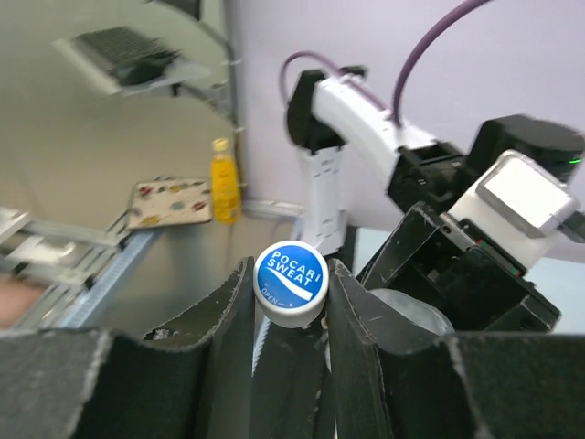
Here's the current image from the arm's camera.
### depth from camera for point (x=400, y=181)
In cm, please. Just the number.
34.2

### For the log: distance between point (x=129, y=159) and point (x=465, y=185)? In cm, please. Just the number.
102.9

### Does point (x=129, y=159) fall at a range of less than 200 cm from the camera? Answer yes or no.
yes

